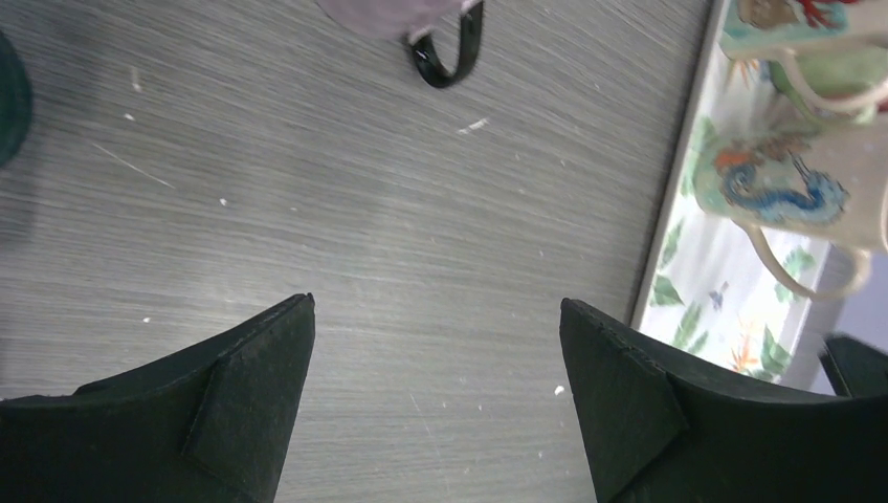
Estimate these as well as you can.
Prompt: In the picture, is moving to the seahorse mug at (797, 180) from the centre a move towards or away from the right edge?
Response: towards

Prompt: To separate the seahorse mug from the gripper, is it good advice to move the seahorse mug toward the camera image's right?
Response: yes

